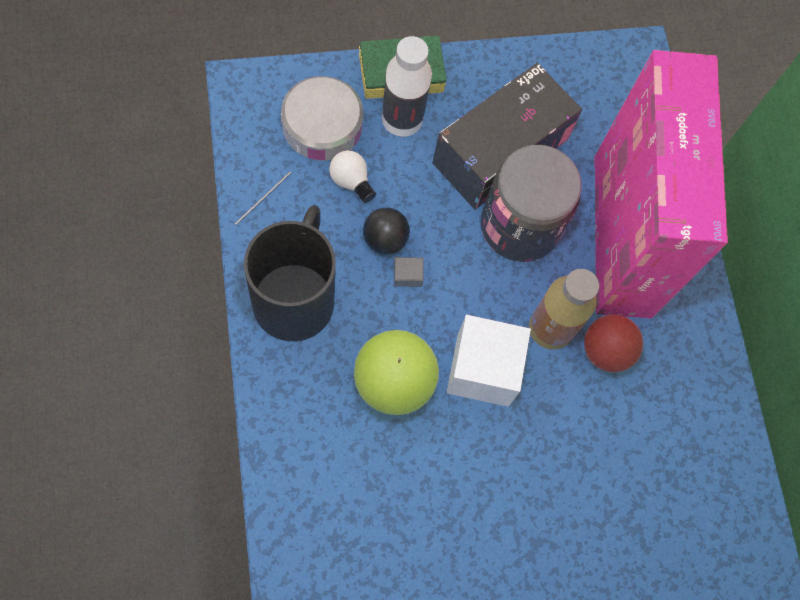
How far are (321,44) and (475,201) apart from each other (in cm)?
101.2

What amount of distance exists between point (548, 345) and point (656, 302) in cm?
11.3

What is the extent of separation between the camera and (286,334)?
973 millimetres

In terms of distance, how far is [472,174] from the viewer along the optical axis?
1003 millimetres

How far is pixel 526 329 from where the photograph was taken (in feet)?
3.12

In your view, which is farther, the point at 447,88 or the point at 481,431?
the point at 447,88

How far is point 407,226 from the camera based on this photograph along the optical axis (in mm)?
1004

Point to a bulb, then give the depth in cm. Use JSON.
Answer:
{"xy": [352, 174], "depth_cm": 102.2}

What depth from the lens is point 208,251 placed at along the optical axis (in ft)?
5.87

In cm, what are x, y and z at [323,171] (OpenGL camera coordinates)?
(-8.0, 13.5, -105.7)

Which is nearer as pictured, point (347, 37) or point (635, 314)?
point (635, 314)

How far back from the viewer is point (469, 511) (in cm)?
95.3

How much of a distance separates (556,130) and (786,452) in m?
0.67

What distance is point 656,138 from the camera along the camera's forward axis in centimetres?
86.3

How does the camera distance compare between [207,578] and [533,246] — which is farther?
[207,578]

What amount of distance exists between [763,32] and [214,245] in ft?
3.84

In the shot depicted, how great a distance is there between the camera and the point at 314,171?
3.467ft

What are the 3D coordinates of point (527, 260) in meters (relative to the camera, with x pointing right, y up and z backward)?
(0.130, 0.040, -1.030)
